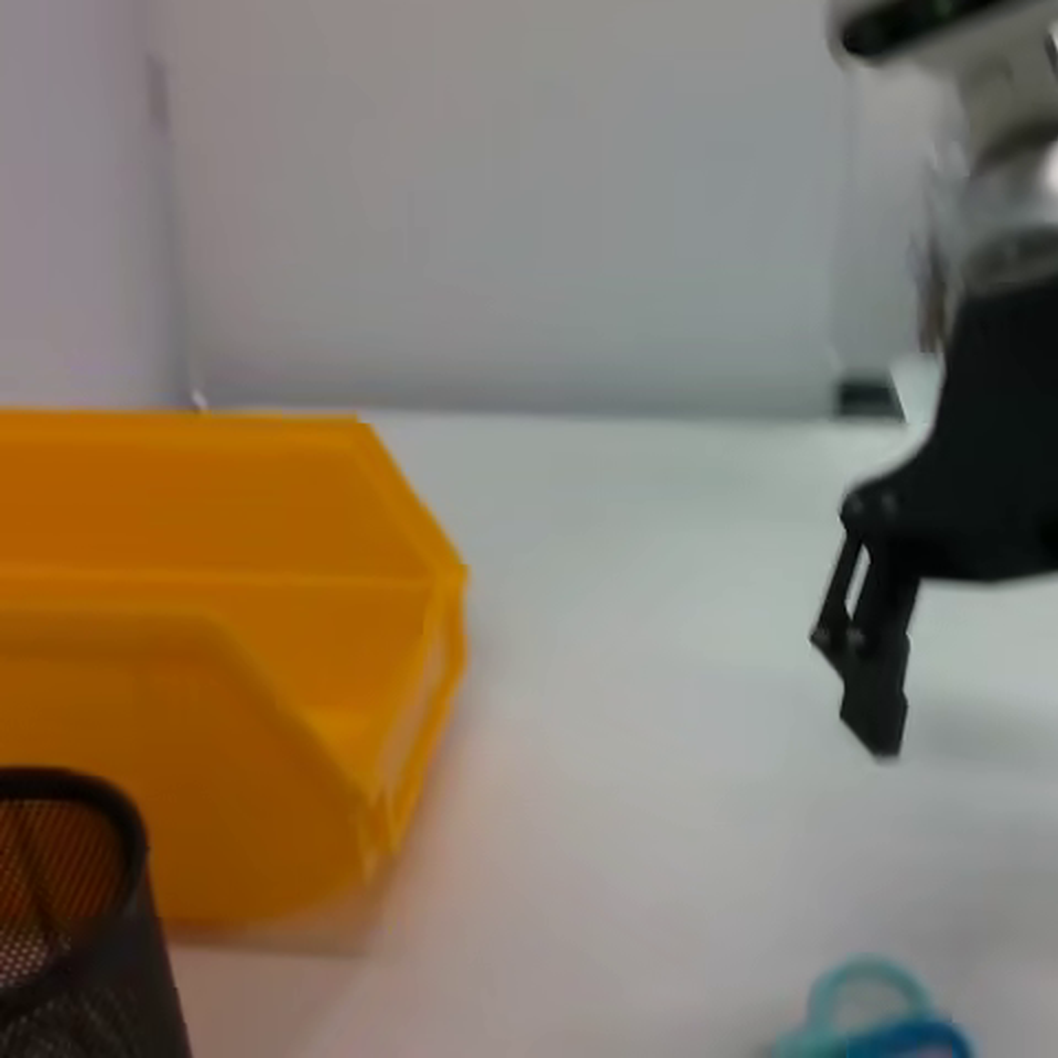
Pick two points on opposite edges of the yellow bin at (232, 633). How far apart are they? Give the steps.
Actual span ≈ 17.1 cm
Edges: (233, 417), (233, 924)
Span in the image = 924 - 417 = 507 px
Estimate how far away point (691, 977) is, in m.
0.396
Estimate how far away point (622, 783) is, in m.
0.479
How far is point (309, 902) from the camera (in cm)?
40.3
